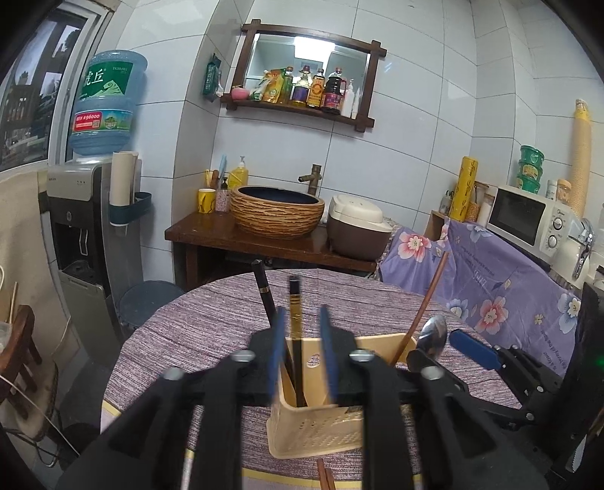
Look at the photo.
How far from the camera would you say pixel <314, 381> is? 0.209 m
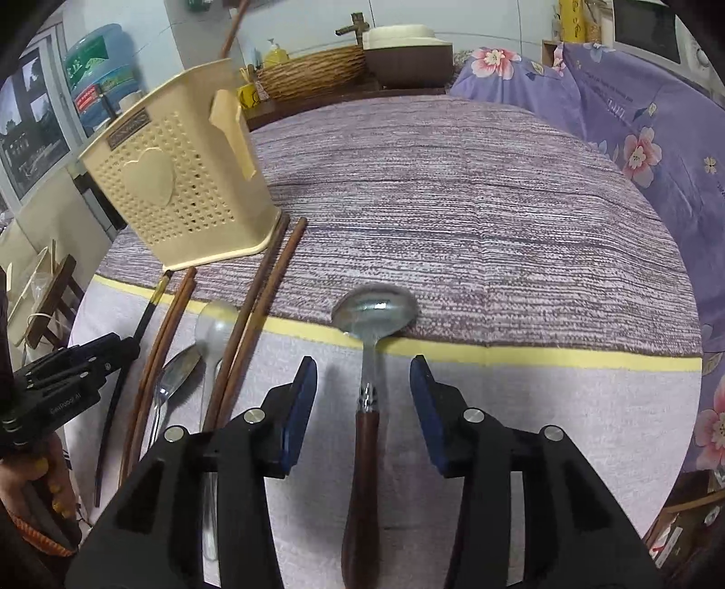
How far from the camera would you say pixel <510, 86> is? 0.475 m
